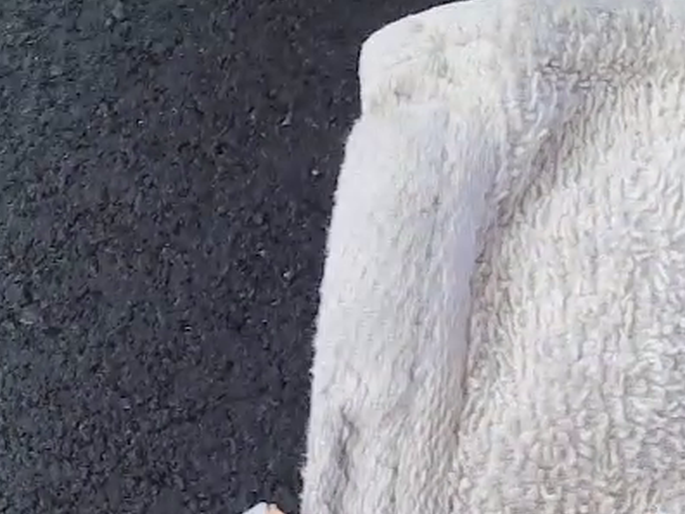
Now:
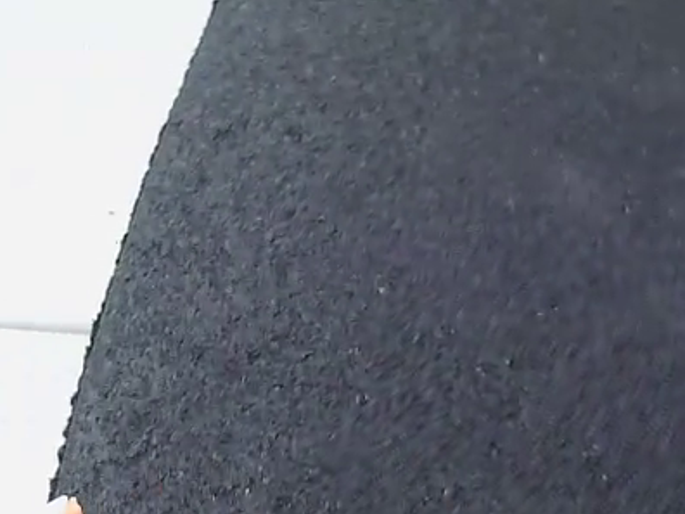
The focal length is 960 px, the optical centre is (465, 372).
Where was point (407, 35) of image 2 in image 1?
out of view
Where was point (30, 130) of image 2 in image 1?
out of view
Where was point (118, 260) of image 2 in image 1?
out of view
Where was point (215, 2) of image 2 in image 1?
out of view
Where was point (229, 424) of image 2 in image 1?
out of view
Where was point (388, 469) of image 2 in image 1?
out of view
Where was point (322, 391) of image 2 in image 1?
out of view
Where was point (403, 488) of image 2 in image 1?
out of view
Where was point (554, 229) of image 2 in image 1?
out of view
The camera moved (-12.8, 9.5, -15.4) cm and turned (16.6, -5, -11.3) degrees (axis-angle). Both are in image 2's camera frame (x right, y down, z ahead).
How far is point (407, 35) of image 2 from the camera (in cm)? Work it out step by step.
Same point in image 1: out of view, so can't triangulate
Estimated depth ≈ 29.2 cm
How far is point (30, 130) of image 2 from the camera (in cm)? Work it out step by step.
Same point in image 1: out of view, so can't triangulate
Estimated depth ≈ 29.7 cm
